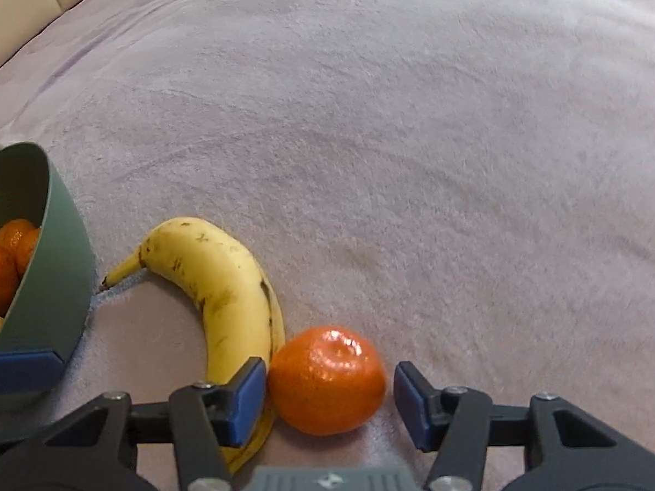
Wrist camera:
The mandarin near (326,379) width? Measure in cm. 4.3 centimetres
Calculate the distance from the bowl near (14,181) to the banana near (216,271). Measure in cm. 20.3 centimetres
